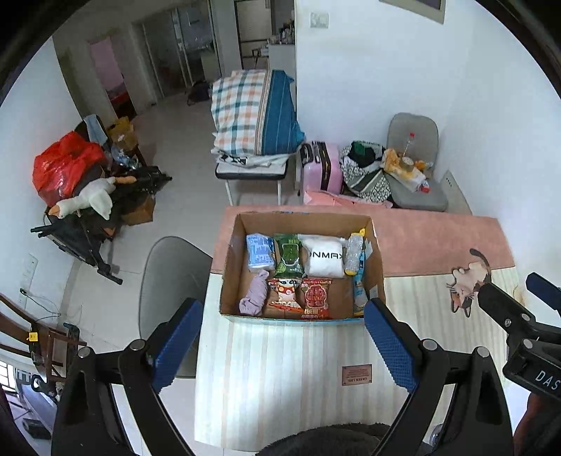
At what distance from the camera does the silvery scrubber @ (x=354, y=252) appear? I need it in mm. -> Depth: 509 mm.
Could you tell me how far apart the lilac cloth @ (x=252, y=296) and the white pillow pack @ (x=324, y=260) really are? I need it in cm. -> ~18.8 cm
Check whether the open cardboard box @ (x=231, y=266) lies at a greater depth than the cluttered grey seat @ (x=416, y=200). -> nope
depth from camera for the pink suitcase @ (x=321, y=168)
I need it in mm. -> It's about 1125 mm away.
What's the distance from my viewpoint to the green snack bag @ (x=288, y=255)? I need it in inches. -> Close to 20.8 in.
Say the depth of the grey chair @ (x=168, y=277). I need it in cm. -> I'd say 48.6 cm.
